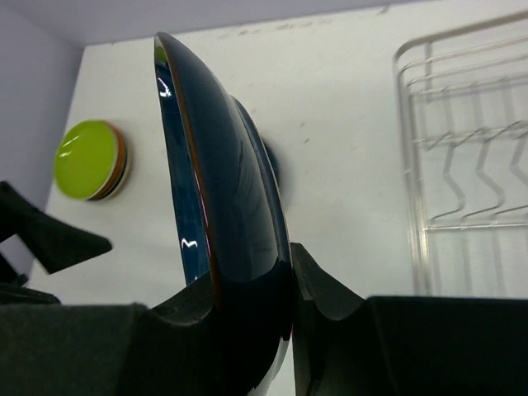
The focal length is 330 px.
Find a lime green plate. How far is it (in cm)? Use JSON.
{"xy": [87, 159], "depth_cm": 59.7}
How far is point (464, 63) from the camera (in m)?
0.41
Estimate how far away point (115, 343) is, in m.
0.03
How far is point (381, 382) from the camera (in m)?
0.04
